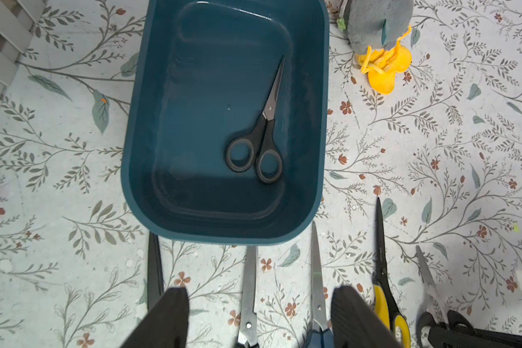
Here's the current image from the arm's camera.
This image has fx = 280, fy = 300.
The grey plush toy at pixel (x=376, y=7): lateral and vertical shift needed to align the TCP? No need to be exact. Say it as you would aloud.
right: one hundred ten millimetres; up: seventy-four millimetres

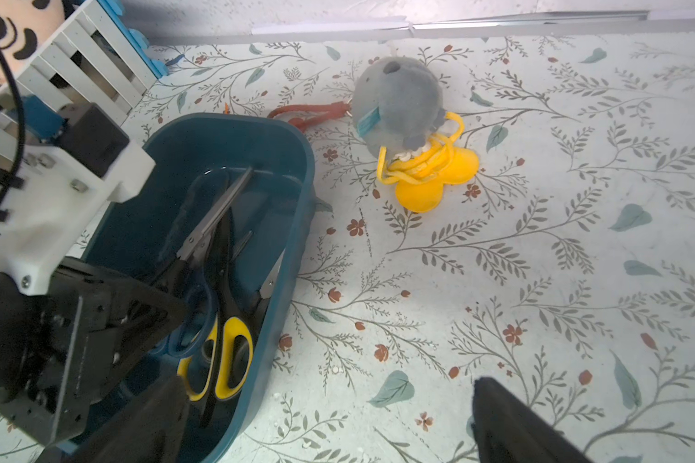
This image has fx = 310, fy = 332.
The grey plush toy at pixel (x=398, y=87): lateral and vertical shift needed to align the TCP? No need to be exact. Say it as you would aloud.
right: fifty-five millimetres; up: sixty-nine millimetres

